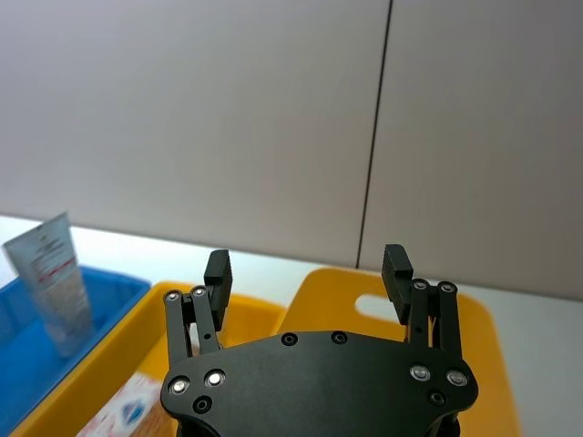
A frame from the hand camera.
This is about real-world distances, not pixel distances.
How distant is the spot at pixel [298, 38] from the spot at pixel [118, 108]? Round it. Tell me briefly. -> 31 centimetres or so.
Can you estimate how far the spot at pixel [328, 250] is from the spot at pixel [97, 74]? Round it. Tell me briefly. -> That's roughly 46 centimetres.
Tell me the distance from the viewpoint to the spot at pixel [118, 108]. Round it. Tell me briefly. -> 57 centimetres or so.
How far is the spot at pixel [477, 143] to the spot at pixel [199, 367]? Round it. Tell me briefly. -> Somewhere around 47 centimetres.
